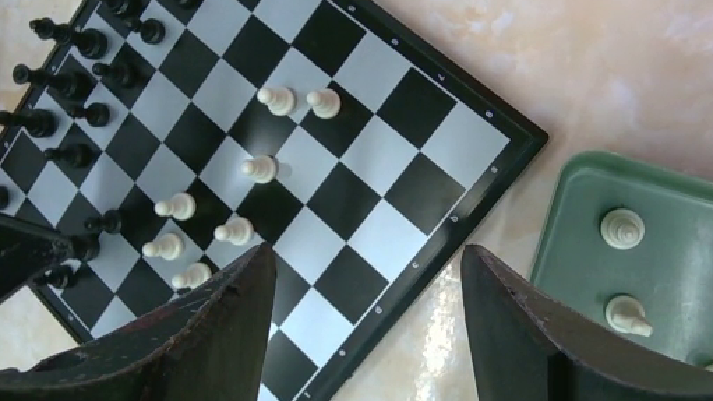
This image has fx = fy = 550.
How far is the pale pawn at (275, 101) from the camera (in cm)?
29.9
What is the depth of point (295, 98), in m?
0.304
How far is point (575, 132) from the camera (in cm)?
27.7
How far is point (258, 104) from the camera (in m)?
0.311
